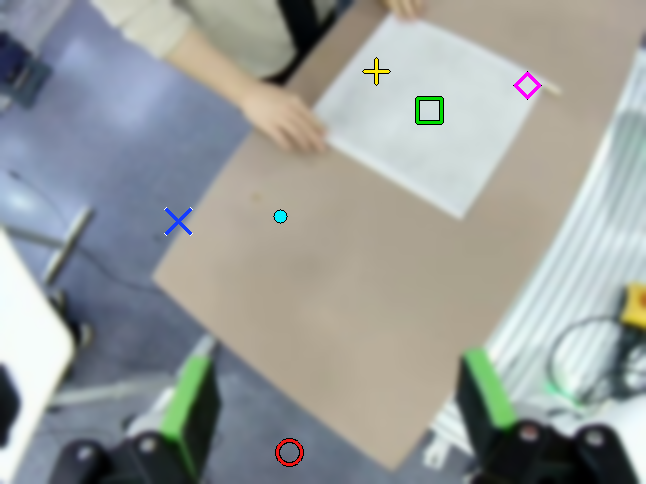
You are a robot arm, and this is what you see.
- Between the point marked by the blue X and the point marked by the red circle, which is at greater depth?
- the point marked by the blue X
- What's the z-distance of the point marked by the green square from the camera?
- 77.8 cm
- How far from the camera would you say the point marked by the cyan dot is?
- 80.5 cm
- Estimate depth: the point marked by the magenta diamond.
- 74.2 cm
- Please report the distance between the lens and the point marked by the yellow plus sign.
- 82.2 cm
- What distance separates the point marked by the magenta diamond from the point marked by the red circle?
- 151.2 cm
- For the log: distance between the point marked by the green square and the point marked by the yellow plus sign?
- 14.0 cm
